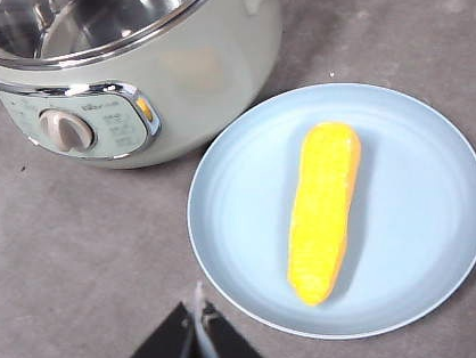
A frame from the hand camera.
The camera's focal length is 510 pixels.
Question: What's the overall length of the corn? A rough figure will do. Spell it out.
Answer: One hundred twenty-eight millimetres

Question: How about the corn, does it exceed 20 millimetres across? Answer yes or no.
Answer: Yes

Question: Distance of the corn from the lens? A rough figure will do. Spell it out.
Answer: Three hundred fifty-four millimetres

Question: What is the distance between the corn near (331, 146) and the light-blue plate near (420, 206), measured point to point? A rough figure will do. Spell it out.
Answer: Seventy-five millimetres

